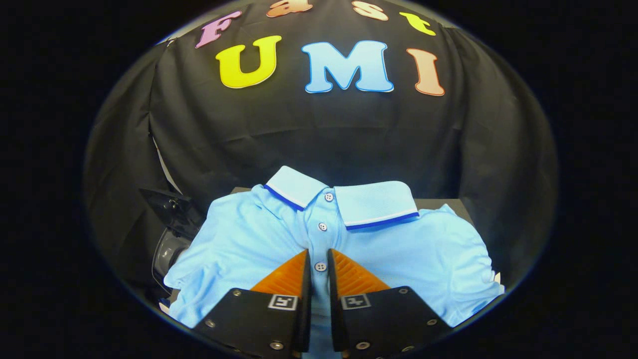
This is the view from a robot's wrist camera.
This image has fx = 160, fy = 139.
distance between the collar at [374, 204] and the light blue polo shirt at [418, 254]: 75mm
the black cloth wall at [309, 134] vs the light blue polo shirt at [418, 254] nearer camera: the light blue polo shirt
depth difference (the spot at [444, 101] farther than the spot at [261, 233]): 306mm
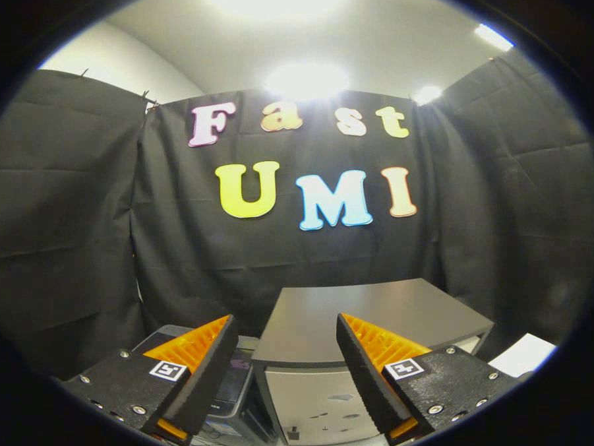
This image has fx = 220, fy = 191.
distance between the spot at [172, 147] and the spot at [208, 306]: 977mm
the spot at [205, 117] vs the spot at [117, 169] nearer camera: the spot at [117, 169]
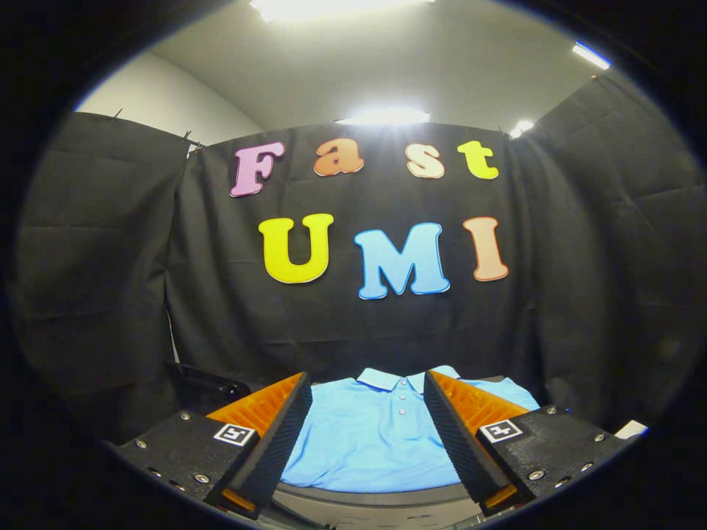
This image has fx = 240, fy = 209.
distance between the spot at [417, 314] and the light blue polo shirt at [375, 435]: 676mm
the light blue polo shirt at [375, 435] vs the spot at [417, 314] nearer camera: the light blue polo shirt at [375, 435]
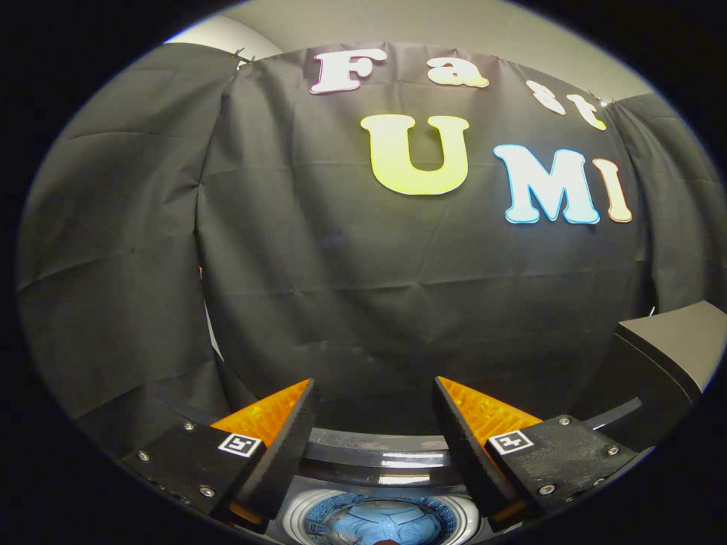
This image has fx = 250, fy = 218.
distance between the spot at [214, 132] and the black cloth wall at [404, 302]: 831mm
